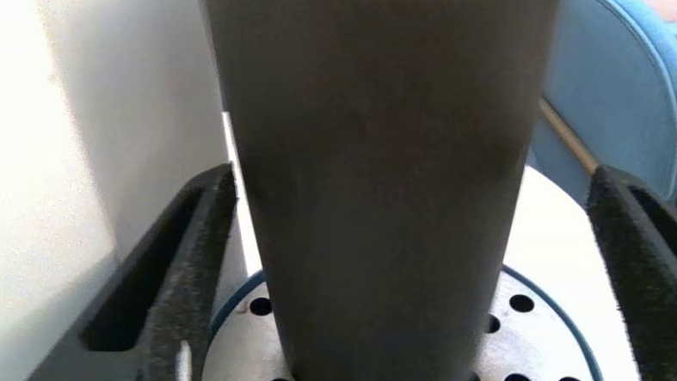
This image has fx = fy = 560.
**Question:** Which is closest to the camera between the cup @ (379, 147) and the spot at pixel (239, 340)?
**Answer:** The closer one is the cup @ (379, 147).

